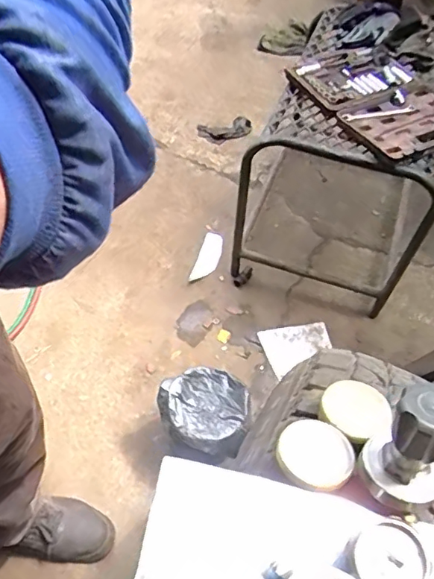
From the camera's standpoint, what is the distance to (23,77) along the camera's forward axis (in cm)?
15.8

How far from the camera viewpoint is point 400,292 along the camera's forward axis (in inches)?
63.90

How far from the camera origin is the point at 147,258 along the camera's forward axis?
67.08 inches

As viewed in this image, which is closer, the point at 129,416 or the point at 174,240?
the point at 129,416

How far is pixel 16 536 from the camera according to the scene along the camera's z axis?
983mm

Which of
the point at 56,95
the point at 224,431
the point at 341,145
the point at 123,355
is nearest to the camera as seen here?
the point at 56,95

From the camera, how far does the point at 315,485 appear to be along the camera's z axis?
0.48 metres

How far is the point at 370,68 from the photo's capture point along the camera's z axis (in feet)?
4.55

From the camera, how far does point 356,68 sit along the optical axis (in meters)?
1.39

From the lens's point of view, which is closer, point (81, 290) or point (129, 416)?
point (129, 416)

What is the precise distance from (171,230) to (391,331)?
0.76 m

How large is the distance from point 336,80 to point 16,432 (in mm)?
1122

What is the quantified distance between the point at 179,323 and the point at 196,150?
31.28 inches

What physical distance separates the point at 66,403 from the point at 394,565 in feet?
3.44

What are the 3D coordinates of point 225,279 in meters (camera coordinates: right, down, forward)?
(0.025, -0.031, 1.624)

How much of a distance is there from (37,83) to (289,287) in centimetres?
150.6

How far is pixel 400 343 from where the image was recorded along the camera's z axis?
5.041 feet

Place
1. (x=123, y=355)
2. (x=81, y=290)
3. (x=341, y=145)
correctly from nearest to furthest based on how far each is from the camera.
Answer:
(x=341, y=145) → (x=123, y=355) → (x=81, y=290)

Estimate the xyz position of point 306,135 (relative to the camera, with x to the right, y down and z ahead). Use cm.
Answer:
(21.5, -37.3, 132.0)

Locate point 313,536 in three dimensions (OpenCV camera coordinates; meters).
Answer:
(0.082, 0.210, 0.451)

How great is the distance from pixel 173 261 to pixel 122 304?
22.5cm

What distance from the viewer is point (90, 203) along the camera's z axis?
0.587 ft

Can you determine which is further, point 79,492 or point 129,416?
point 129,416
